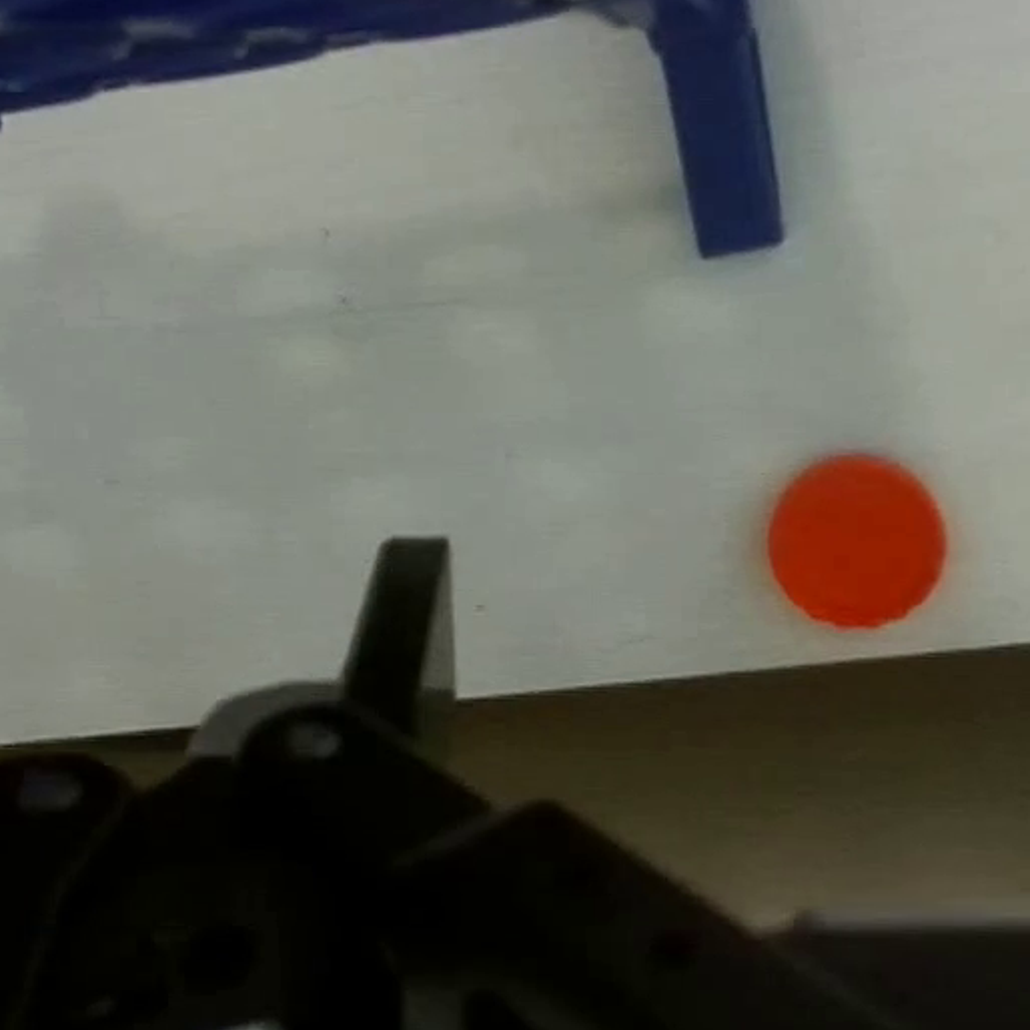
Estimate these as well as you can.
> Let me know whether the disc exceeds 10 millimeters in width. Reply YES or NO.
YES
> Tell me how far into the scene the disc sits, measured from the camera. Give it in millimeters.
267
